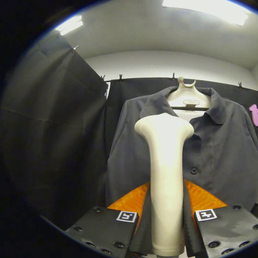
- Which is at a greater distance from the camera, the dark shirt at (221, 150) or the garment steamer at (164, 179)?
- The dark shirt.
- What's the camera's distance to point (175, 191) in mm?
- 90 millimeters.
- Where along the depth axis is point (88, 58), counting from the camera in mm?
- 2475 millimeters.
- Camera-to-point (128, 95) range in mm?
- 1202 millimeters.
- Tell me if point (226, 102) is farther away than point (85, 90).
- No.
